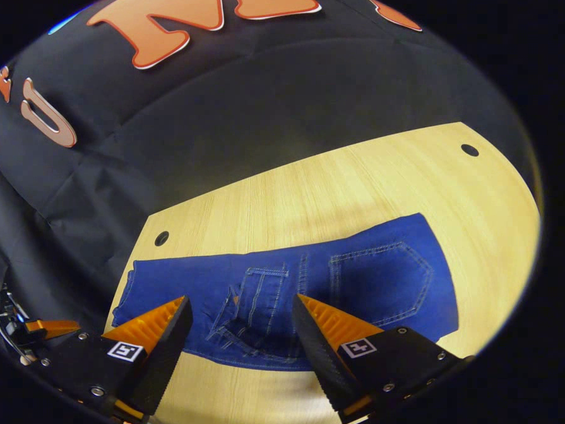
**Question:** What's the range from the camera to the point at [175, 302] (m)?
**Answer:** 0.118 m

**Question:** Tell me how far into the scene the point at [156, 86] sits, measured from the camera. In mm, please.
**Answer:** 242 mm

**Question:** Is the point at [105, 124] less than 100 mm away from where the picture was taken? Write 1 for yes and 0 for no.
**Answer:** 0

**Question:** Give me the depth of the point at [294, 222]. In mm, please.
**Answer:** 359 mm

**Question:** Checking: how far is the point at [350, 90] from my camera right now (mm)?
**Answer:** 328 mm

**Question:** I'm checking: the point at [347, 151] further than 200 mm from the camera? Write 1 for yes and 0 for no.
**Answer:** 1

